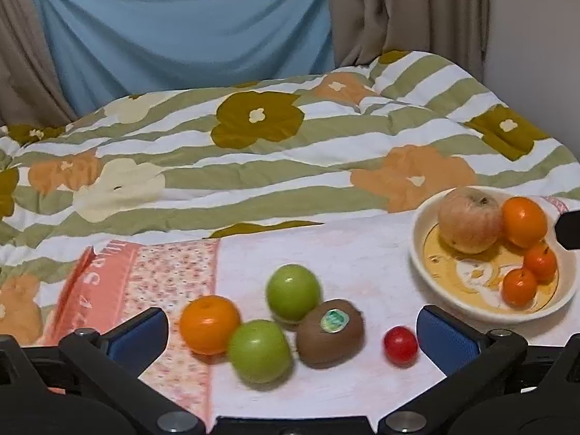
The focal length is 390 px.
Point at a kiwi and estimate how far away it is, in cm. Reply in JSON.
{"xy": [331, 334], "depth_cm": 30.9}
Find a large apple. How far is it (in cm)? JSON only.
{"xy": [259, 355], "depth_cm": 29.4}
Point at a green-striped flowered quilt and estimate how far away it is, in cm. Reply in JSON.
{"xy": [372, 139], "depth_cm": 89.9}
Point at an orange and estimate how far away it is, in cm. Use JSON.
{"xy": [207, 324], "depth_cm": 32.3}
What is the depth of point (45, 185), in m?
0.900
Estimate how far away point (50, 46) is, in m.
1.234
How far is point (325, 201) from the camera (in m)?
0.770
